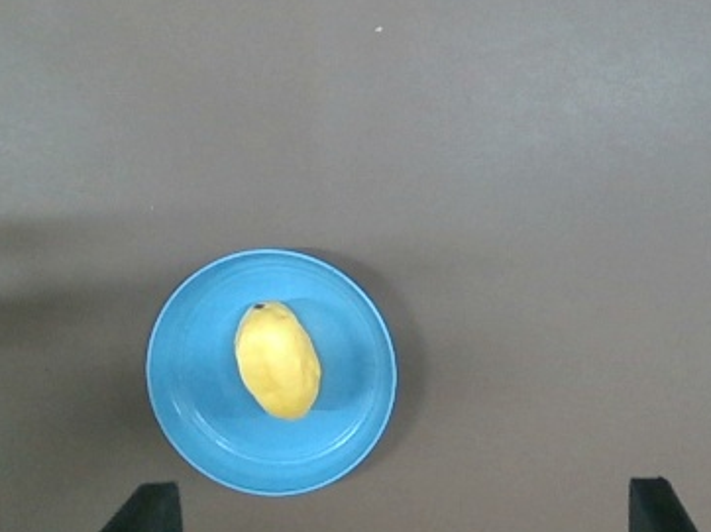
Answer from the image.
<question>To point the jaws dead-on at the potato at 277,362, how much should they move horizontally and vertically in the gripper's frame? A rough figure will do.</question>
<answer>left: 11 cm, down: 9 cm</answer>
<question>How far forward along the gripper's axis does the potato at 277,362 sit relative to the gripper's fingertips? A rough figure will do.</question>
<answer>38 cm</answer>
